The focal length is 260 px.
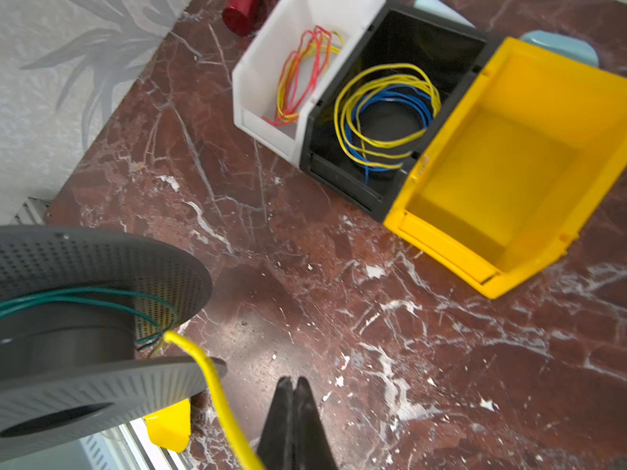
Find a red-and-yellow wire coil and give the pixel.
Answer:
[291,87]

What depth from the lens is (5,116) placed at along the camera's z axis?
1.349 ft

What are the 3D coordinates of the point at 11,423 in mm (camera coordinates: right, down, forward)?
(-128, 75, 99)

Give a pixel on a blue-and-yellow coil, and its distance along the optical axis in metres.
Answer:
[386,83], 0.320 metres

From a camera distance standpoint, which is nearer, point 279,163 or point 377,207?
point 377,207

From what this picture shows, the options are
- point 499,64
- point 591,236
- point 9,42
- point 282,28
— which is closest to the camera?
point 499,64

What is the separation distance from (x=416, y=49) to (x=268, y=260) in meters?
0.289

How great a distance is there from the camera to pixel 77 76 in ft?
1.501

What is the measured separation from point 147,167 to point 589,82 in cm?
54.7

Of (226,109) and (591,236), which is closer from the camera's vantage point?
(591,236)

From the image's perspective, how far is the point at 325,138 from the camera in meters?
0.324

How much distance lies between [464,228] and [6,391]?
1.156ft

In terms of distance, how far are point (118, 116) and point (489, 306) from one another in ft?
2.119

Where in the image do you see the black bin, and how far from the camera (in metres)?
(342,183), 0.309 metres

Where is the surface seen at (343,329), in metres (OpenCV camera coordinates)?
(0.033, 0.105, 0.317)

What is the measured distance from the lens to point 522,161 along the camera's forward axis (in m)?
0.305

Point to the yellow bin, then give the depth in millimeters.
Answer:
(444, 248), 272 millimeters

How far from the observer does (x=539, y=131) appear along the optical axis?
1.001ft

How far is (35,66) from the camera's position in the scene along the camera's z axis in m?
0.408

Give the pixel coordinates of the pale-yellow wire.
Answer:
(214, 378)

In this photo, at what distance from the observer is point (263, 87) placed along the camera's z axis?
363mm

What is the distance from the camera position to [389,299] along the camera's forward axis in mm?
311

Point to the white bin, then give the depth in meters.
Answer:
(254,81), 0.345 meters
